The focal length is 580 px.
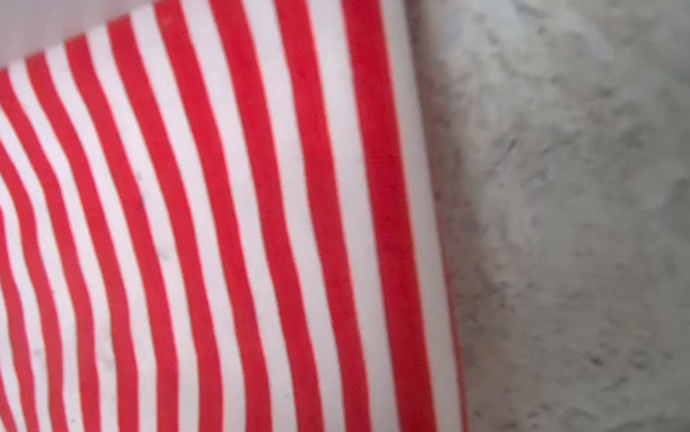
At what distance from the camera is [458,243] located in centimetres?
8.7

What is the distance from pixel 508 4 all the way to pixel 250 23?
3.6cm

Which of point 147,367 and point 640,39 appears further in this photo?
point 147,367

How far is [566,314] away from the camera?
8.1 cm

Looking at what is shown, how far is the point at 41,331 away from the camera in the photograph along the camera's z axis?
11.0 cm

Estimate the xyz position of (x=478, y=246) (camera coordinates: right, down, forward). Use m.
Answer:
(0.019, 0.005, 0.086)

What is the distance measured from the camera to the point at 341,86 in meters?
0.087

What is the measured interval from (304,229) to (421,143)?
21 millimetres

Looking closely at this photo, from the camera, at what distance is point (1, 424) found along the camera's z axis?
119 millimetres

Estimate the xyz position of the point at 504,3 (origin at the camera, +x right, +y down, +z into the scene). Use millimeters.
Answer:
(21, -26, 83)

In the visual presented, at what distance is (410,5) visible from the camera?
8.8 centimetres

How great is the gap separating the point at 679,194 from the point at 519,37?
0.028m

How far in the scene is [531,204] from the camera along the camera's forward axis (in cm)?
8.2

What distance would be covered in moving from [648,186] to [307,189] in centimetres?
4.6

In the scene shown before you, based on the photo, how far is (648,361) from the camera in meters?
0.077

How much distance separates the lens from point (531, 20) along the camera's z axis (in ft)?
0.267

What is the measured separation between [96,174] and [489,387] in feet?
0.238

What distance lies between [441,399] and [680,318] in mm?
33

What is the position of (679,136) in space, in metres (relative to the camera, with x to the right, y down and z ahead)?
(0.041, -0.008, 0.075)
